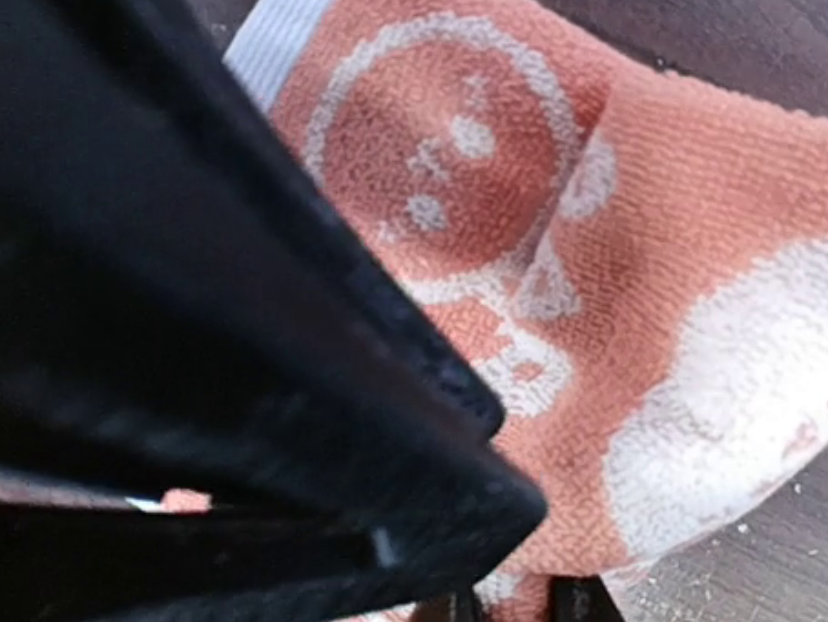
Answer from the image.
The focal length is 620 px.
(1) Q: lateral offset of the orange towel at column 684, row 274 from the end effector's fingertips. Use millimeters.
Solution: 20 millimeters right, roughly.
